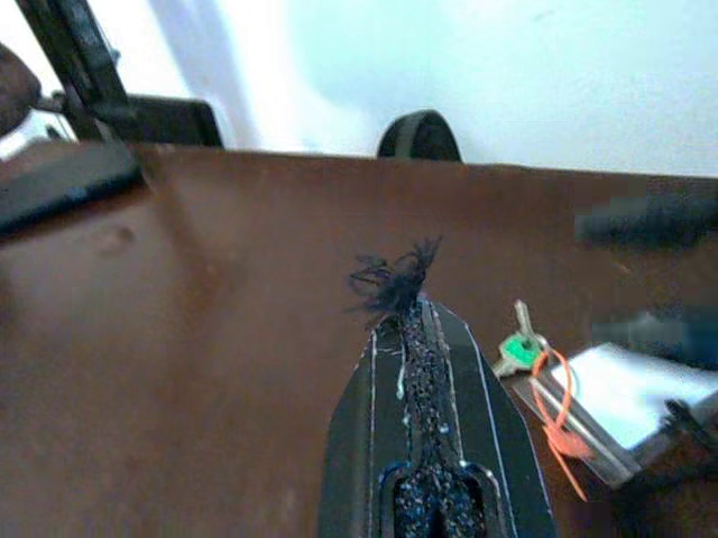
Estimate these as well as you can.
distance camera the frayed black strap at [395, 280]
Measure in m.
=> 0.095 metres
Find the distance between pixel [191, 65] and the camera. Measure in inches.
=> 36.4 inches
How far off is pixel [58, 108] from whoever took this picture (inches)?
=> 29.9 inches
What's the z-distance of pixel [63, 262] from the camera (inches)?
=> 13.3 inches
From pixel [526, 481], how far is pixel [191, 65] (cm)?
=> 103.7 centimetres
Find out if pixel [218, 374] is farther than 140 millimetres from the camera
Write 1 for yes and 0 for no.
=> 1
